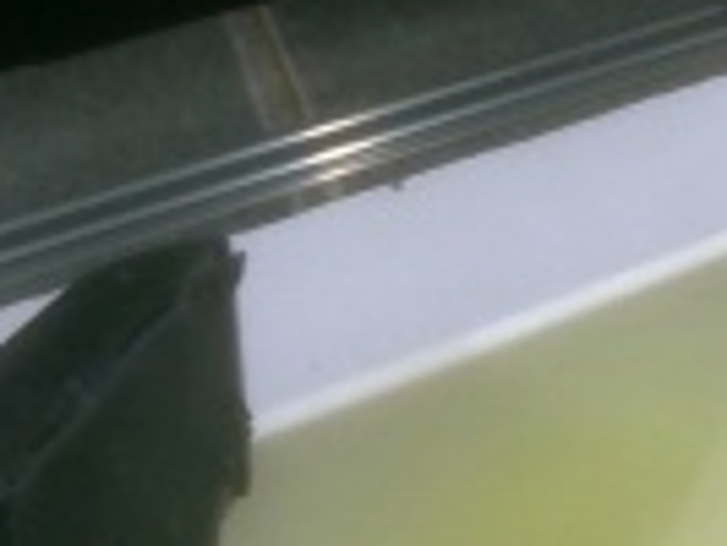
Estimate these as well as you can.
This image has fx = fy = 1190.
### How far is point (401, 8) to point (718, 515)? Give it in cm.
roughly 123.8 cm

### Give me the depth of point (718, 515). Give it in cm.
I'd estimate 17.8 cm.

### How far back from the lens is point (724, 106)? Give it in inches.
11.2 in from the camera.

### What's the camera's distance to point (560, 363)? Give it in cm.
Its depth is about 14.1 cm.

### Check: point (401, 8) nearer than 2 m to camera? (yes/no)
yes

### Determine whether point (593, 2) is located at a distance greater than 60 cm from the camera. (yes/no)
yes

